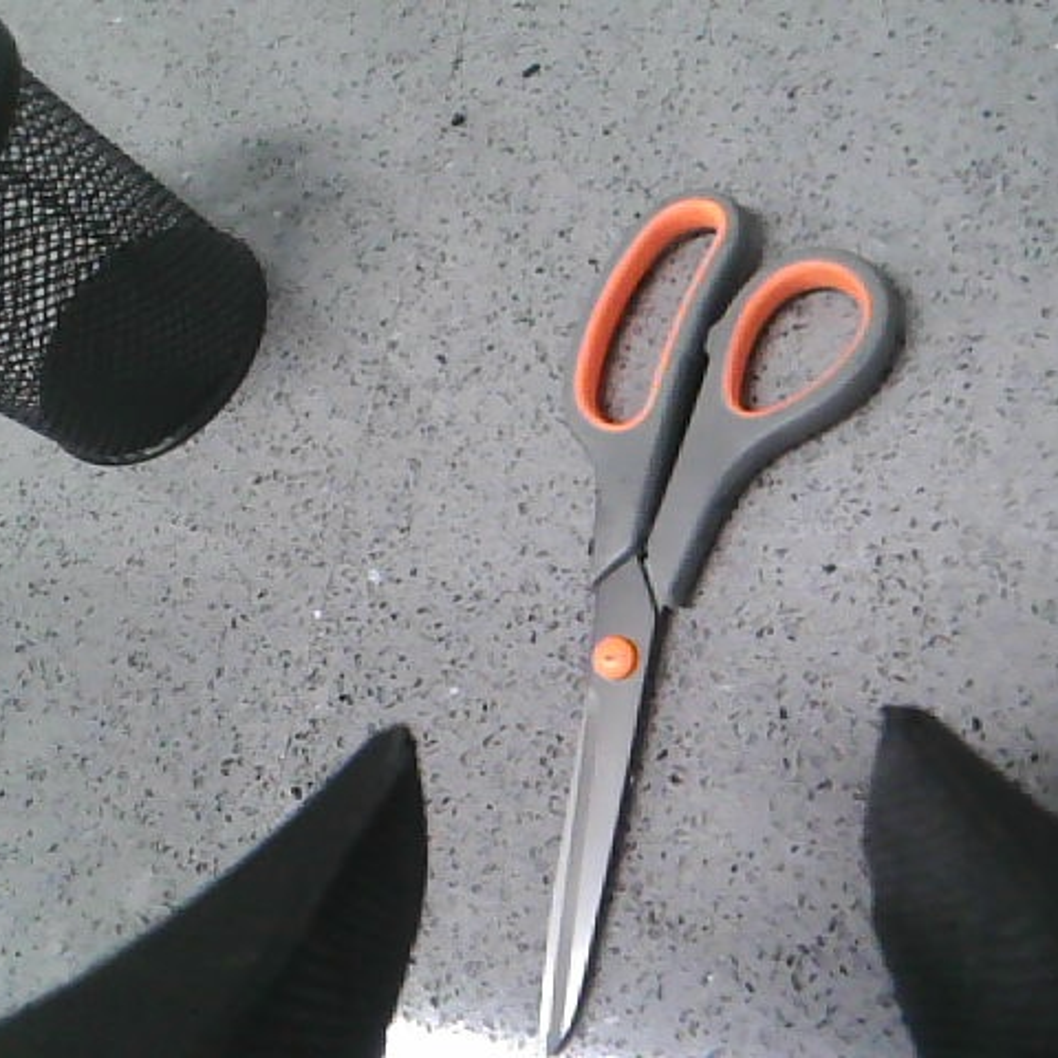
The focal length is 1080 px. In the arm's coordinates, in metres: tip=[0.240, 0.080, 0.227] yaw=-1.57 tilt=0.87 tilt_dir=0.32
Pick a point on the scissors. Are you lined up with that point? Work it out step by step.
Scissors: pixel (675, 463)
Going straight down, the gripper lands at: (861, 896)
Error right in the picture ≈ -0.031 m
Error up in the picture ≈ 0.098 m
Picture right, in the arm's axes = (cos(yaw), sin(yaw)) = (cos(-1.57), sin(-1.57)) = (0.001, -1.000)
Picture up, in the arm's axes = (-sin(yaw), cos(yaw)) = (1.000, 0.001)
Move = error right × picture right + error up × picture up = -0.031 × (0.001, -1.000) + 0.098 × (1.000, 0.001) = (0.098, 0.031) m
New position = tip + move = (0.240, 0.080) + (0.098, 0.031) = (0.338, 0.111) m
Distance to move = √(0.098² + 0.031²) = 0.103 m
Lined up (within 0.02 m)? 0.103 ≥ 0.02, so no
